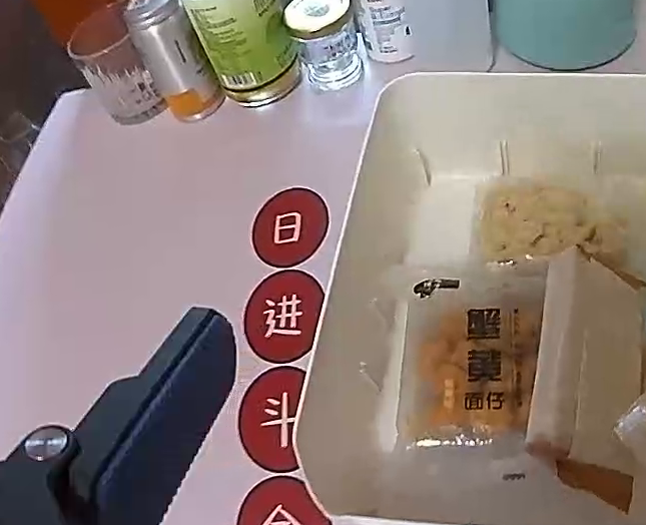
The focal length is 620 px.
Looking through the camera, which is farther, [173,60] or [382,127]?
[173,60]

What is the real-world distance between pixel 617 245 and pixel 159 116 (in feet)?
1.29

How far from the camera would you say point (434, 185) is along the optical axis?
39.5 cm

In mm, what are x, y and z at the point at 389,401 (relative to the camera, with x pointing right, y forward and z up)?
(33, 329, -76)

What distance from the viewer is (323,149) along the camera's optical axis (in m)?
0.45

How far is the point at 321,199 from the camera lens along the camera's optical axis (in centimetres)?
42.4

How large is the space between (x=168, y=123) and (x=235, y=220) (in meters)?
0.14

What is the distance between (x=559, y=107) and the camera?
0.33 meters

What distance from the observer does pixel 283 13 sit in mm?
451

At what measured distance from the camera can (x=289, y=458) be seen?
1.097ft

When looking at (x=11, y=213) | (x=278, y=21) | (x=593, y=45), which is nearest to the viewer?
(x=593, y=45)

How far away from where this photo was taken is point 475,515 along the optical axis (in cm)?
28.5

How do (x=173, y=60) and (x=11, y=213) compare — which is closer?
(x=173, y=60)

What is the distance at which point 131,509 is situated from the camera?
8.2cm

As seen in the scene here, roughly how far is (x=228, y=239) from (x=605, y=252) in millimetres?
248

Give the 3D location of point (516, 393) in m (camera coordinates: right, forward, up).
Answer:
(0.086, 0.273, -0.063)

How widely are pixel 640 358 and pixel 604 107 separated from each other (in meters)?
0.15
